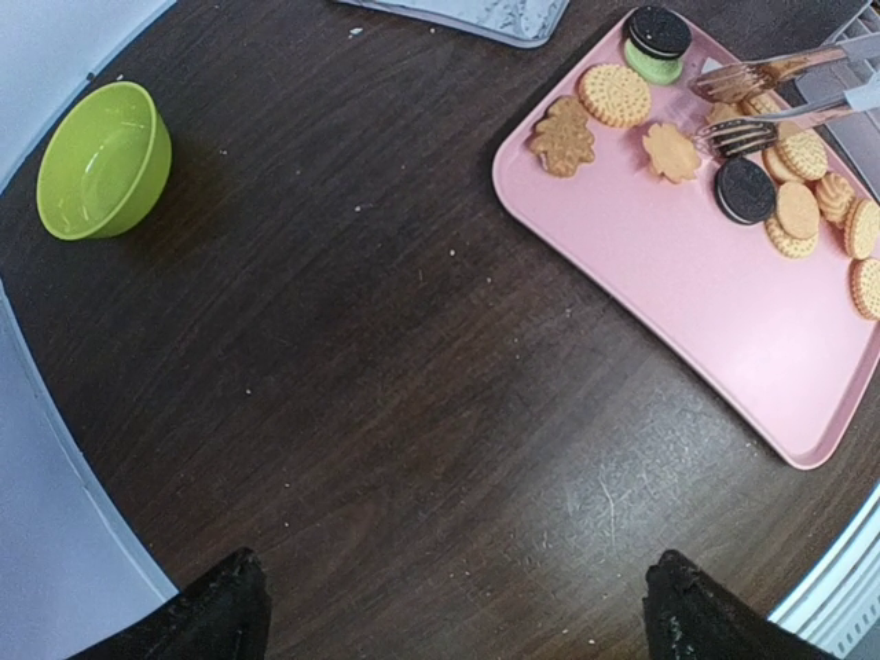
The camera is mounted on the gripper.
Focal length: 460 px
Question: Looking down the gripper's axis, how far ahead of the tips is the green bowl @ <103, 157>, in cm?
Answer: 22.8

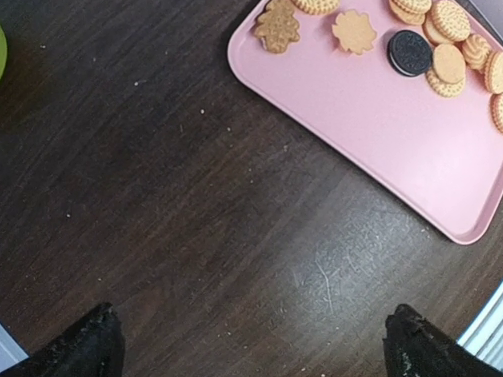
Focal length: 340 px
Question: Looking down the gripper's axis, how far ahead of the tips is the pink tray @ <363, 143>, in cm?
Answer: 19.9

